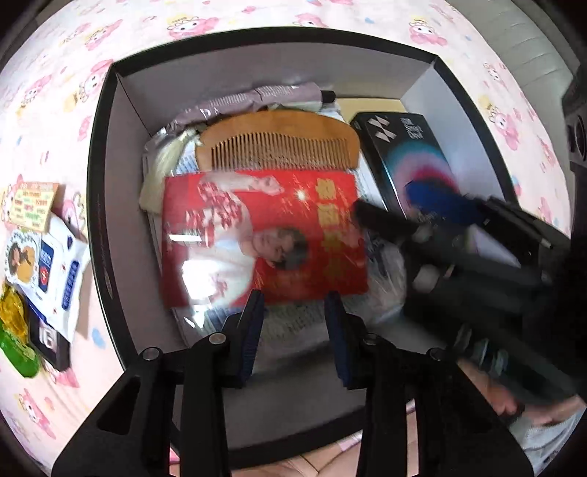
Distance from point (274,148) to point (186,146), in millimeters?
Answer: 72 mm.
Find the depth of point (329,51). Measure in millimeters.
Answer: 151 mm.
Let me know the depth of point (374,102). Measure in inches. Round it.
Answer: 9 in.
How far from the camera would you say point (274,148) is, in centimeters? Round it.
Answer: 16 cm.
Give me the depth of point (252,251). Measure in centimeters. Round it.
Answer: 15 cm.
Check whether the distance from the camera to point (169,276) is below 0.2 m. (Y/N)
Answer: Y.
